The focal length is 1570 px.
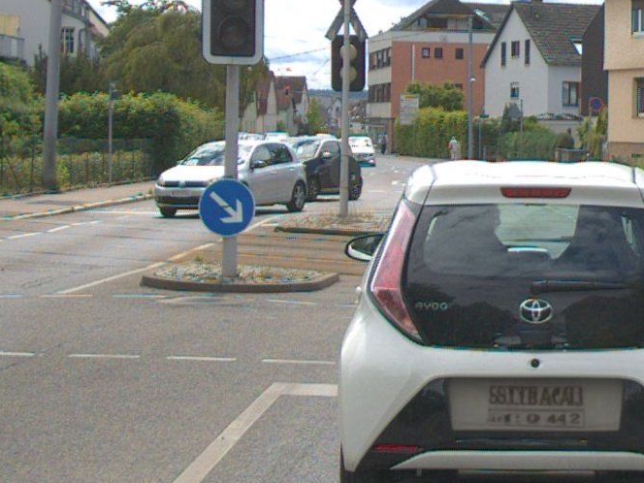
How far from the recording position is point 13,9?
8195 cm

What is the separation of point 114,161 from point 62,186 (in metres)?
5.51

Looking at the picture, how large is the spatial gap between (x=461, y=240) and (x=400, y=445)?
81cm

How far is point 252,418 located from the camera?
9099 mm

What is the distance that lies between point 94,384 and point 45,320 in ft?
11.7

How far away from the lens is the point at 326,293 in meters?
17.0

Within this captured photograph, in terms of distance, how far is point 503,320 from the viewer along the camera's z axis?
239 inches

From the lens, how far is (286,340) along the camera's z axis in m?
12.8

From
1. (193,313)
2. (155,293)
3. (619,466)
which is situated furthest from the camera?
(155,293)

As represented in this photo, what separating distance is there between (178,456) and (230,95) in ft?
224

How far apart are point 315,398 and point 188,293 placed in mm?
6962

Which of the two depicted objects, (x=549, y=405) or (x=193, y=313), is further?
(x=193, y=313)

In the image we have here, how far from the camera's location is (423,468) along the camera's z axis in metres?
6.13

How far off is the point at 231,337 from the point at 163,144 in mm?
43178

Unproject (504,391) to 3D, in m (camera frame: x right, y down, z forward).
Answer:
(0.71, 0.55, 6.07)

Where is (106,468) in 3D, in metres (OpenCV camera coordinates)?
(-1.00, 1.02, 7.69)

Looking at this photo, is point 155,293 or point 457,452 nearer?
point 457,452

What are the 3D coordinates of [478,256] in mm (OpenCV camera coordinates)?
(621, 58, 6247)

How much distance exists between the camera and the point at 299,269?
2066 cm

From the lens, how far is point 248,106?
74895 mm

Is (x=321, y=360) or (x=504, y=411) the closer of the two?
(x=504, y=411)

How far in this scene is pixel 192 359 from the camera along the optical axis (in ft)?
38.1

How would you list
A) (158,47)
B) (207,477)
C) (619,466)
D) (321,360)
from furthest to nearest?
(158,47), (321,360), (207,477), (619,466)
